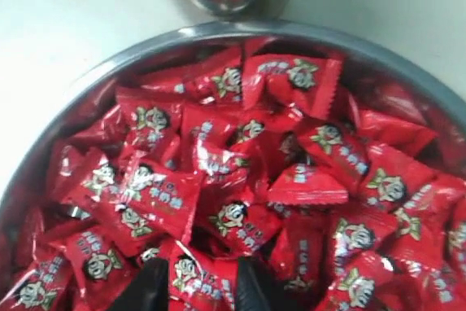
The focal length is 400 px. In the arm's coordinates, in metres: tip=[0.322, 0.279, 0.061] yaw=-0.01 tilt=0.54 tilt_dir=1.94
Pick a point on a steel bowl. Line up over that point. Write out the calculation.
Steel bowl: at (385, 81)
Going straight down, the gripper lands at: (225, 270)
Offset right in the picture: about 0.066 m
Offset up in the picture: about 0.079 m
Picture right, in the arm's axes = (cos(yaw), sin(yaw)) = (cos(-0.01), sin(-0.01)) = (1.000, -0.010)
Picture up, in the arm's axes = (-sin(yaw), cos(yaw)) = (0.010, 1.000)
Move = offset right * picture right + offset up * picture up = 0.066 * (1.000, -0.010) + 0.079 * (0.010, 1.000) = (0.067, 0.078) m
Target = tip + move = (0.322, 0.279) + (0.067, 0.078) = (0.389, 0.357) m
Distance to move = sqrt(0.067^2 + 0.078^2) = 0.103 m
Lined up already (within 0.02 m)? 0.103 >= 0.02, so no
